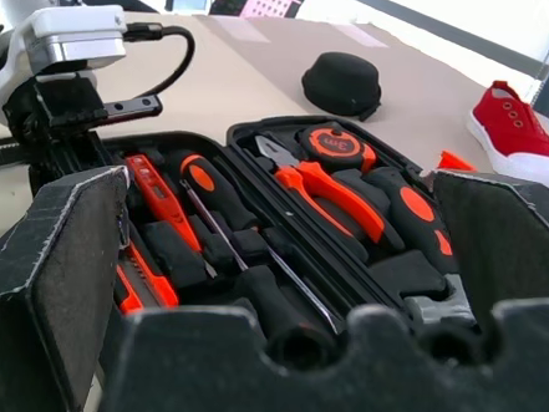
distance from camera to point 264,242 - 0.303 metres
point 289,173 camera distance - 0.363 metres
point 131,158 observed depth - 0.345 metres
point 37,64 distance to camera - 0.244 metres
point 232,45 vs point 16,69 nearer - point 16,69
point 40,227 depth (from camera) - 0.067 metres
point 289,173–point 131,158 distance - 0.115 metres
